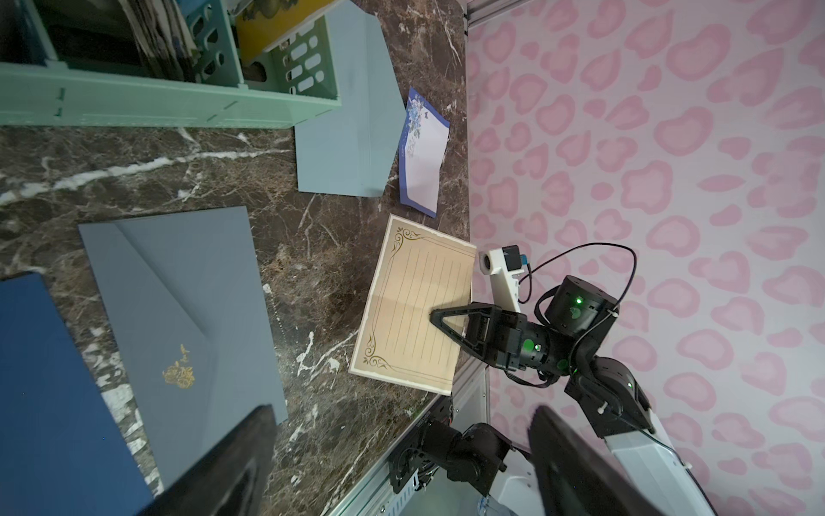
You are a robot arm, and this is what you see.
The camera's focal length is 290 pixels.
- An arm moving in from the image's right side grabs the first object it reaches horizontally. Which is it, the grey envelope at (173, 265) or the blue envelope at (345, 142)?
- the blue envelope
- Which direction, left or right from the camera's perspective, does the grey envelope at (173, 265) travel if someone pushes it directly toward the blue envelope at (345, 142)?
- right
- First claim: the blue envelope at (345, 142) is nearer the camera than the grey envelope at (173, 265). Second claim: the grey envelope at (173, 265) is nearer the camera than the blue envelope at (345, 142). Which is true, the first claim or the second claim?
- the second claim
- Zoomed in at the bottom of this image and scrolling up, which of the grey envelope at (173, 265) or the blue envelope at (345, 142) comes into view first?
- the grey envelope
- A rangefinder aimed at the grey envelope at (173, 265) accidentally measured the blue envelope at (345, 142) instead. Is the resulting reading for the grey envelope at (173, 265) too low or too high?
- too high
